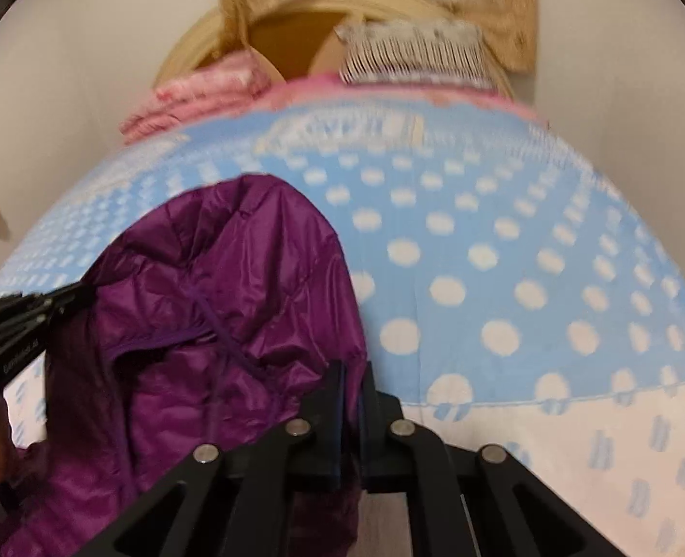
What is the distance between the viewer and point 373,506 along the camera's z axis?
11.5 centimetres

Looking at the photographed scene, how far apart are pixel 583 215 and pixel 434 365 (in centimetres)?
29.9

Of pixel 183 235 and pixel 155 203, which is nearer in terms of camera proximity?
pixel 183 235

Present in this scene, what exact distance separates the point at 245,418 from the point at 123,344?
0.358ft

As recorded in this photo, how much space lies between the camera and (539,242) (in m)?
0.247

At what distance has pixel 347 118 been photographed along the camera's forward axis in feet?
1.875

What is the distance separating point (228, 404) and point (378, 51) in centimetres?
114.7

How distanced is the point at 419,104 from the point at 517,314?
2.138 ft

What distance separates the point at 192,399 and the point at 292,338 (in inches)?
3.07

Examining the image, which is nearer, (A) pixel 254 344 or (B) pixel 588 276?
(A) pixel 254 344

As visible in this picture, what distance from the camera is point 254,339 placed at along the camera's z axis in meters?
0.143

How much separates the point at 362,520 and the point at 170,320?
16.6 centimetres

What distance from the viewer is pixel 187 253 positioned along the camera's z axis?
7.76 inches

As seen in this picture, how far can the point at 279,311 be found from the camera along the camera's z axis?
0.491 feet

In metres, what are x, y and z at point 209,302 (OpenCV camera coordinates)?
(-0.088, 0.015, 0.183)

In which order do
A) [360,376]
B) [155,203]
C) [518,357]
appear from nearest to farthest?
[360,376] < [518,357] < [155,203]

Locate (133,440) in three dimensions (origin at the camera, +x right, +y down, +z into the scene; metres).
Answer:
(-0.131, 0.098, 0.129)

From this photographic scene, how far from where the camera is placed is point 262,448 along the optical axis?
61mm

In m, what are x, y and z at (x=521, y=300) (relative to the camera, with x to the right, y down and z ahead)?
(0.139, 0.015, 0.201)

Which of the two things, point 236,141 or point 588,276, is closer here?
point 588,276

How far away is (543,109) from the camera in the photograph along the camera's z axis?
0.993 meters

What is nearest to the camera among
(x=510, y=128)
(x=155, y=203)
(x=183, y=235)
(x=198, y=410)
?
(x=198, y=410)

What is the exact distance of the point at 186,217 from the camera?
0.622 feet
